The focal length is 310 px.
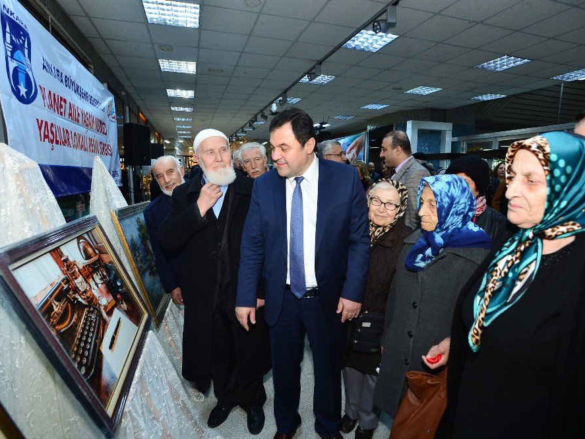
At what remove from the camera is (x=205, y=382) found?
1.90 m

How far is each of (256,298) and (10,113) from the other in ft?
4.76

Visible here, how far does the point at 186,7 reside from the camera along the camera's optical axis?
13.1 feet

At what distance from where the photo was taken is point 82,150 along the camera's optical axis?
88.9 inches

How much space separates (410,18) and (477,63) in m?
2.70

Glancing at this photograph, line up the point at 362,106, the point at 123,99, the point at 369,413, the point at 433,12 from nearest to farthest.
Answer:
the point at 369,413
the point at 433,12
the point at 123,99
the point at 362,106

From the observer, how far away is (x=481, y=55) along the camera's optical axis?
18.8ft

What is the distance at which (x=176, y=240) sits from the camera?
174 centimetres

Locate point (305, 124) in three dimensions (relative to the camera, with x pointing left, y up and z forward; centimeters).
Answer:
(-7, 49, 161)

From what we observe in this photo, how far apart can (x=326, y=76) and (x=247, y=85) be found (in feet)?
6.42

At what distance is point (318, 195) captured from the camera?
62.7 inches

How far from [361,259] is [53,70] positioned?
84.4 inches

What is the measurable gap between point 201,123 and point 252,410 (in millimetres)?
13069

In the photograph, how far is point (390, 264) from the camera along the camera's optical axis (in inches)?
68.4

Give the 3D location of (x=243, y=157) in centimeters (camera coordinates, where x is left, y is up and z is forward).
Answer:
(55, 70, 345)

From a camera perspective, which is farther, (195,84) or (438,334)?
(195,84)

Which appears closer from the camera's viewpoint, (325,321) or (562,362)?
(562,362)

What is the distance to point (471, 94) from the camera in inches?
345

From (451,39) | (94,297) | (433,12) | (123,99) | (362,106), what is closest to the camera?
(94,297)

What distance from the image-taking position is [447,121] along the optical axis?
1082 cm

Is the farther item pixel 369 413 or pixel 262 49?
pixel 262 49

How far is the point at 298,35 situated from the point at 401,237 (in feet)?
14.2

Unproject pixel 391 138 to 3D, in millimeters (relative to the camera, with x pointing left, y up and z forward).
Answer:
(-1070, 875, 3378)
